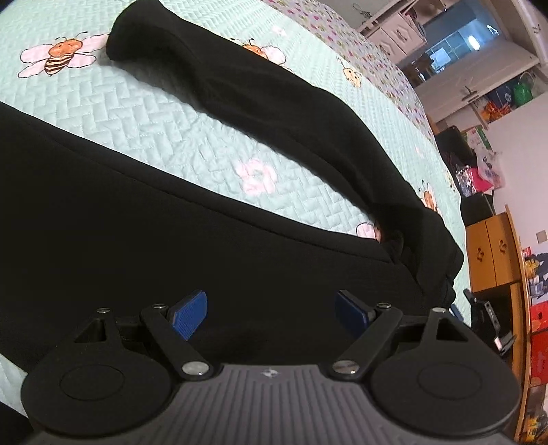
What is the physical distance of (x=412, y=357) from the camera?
5.8 cm

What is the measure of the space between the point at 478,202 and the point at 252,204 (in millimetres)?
1387

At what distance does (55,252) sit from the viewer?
14.0 centimetres

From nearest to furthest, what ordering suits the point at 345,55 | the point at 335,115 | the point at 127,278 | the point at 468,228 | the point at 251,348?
the point at 127,278
the point at 251,348
the point at 335,115
the point at 345,55
the point at 468,228

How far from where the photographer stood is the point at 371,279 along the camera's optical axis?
31.1 centimetres

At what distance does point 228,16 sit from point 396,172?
0.46m

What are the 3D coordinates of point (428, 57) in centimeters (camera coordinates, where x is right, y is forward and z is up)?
(264.2, 285.2, 290.4)

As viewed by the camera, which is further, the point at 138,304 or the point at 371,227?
the point at 371,227

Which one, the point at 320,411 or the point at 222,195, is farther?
the point at 222,195

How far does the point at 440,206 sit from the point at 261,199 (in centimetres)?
63.4

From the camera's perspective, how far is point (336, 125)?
371 millimetres

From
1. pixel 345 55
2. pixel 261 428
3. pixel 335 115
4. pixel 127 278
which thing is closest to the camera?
pixel 261 428

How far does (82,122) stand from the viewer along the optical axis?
0.18 m

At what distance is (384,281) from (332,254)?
0.347 ft

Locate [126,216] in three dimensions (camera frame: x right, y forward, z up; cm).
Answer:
(-11.3, 17.7, 1.2)

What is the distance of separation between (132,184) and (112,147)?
57 mm

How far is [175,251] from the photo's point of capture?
0.20m

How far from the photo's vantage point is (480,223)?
3.475 feet

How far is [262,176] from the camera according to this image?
285mm

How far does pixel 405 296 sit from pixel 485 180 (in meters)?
1.76

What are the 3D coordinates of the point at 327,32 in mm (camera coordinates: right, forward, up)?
(207, 691, 723)

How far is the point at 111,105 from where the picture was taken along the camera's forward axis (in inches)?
8.12

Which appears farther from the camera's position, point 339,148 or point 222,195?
point 339,148
